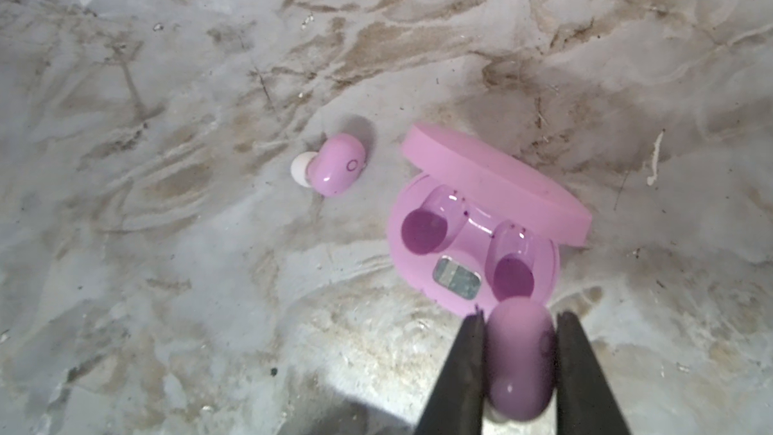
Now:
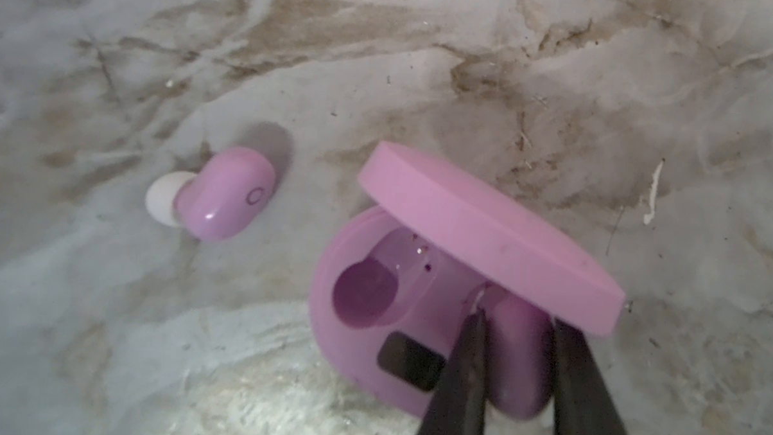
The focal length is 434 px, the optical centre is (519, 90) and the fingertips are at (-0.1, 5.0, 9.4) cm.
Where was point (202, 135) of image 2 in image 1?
[321, 127]
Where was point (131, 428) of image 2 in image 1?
[292, 318]
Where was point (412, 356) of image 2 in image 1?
[457, 277]
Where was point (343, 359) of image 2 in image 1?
[412, 276]
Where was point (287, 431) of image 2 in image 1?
[383, 328]
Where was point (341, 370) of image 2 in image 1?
[413, 286]
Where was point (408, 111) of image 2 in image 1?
[452, 103]
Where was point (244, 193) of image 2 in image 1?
[345, 163]
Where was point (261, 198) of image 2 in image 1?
[356, 167]
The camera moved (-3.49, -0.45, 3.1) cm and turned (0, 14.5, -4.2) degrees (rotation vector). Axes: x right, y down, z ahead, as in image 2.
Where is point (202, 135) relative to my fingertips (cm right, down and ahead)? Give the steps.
Same point in image 1: (321, 127)
Lens distortion: small
With the camera's turn undone = (321, 127) rotated by (0, -14.5, 4.2) degrees = (165, 112)
Shift in x = 165 - 202 = -37 px
Pixels from centre = 165 - 519 = -354 px
Depth = (focal length × move right - pixels from centre × move ahead) / shift = (434 × (-3.49) - (-354) × 3.1) / (-37) = (-1514.66 - (-1097.4)) / (-37) = -417.26 / (-37) = 11.3 cm
Right of the camera = (x - centre x) × depth / focal length = (202 - 519) × 11.3 / 434 = -8.3 cm
Down from the camera = (y - centre y) × depth / focal length = (135 - 90) × 11.3 / 434 = 1.2 cm
From the fingertips = (right, down, depth) - fingertips = (-8.3, 1.2, 11.3) - (-0.1, 5.0, 9.4) = (-8.2, -3.8, 1.9) cm
Would the fingertips close on that exact spot? no
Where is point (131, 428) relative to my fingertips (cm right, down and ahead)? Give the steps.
Same point in image 1: (292, 318)
Lens distortion: small
With the camera's turn undone = (292, 318) rotated by (0, -14.5, 4.2) degrees = (105, 339)
Shift in y = 339 - 428 = -89 px
Pixels from centre = 339 - 90 = 249 px
Depth = (focal length × move down - pixels from centre × move ahead) / shift = (434 × (-0.45) - 249 × 3.1) / (-89) = (-195.3 - 771.9) / (-89) = -967.2 / (-89) = 10.9 cm
Right of the camera ≈ -9.8 cm
Down from the camera ≈ 8.0 cm
From the fingertips = (right, down, depth) - fingertips = (-9.8, 8.0, 10.9) - (-0.1, 5.0, 9.4) = (-9.7, 3.0, 1.5) cm
Would the fingertips close on that exact spot? no
